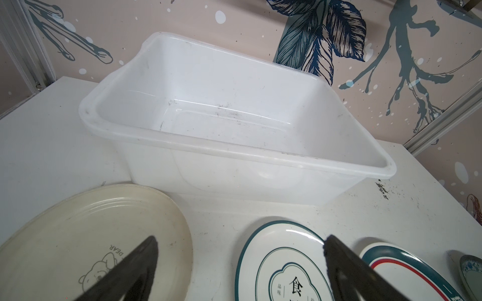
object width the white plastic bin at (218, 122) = 392 millimeters
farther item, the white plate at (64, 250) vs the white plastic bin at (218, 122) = The white plastic bin
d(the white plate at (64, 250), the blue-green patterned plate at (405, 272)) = 530 millimeters
